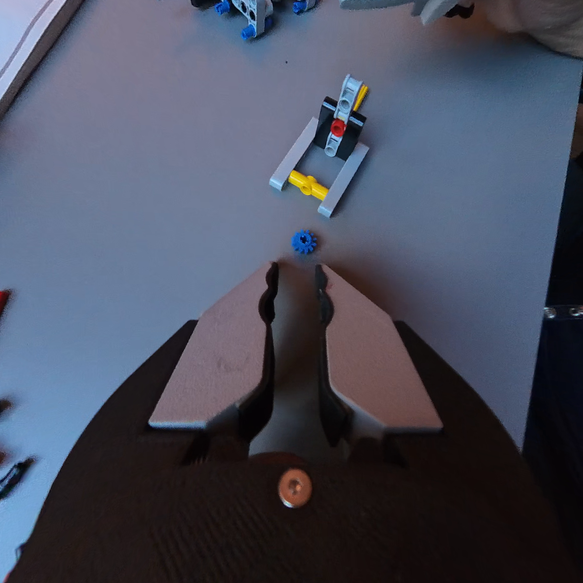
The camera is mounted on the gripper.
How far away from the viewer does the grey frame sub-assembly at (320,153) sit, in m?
0.175 meters
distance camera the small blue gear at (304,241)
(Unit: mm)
156 millimeters
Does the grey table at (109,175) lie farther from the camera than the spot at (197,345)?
yes
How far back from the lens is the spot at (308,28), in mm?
197 millimeters
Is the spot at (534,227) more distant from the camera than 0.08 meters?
yes
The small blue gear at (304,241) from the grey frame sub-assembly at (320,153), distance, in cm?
6.2 centimeters
